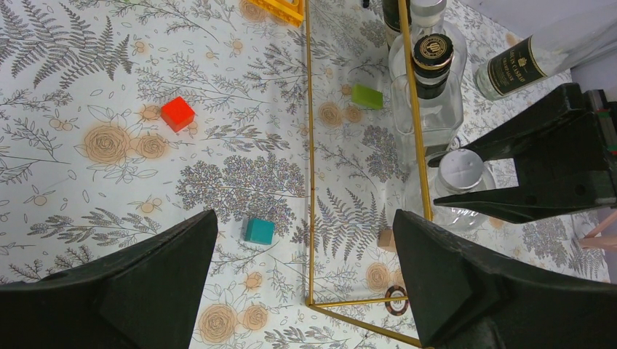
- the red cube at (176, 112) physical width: 3 cm
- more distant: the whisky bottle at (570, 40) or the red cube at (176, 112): the whisky bottle
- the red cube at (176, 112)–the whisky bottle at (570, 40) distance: 69 cm
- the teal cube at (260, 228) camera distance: 35 cm
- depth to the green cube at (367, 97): 48 cm
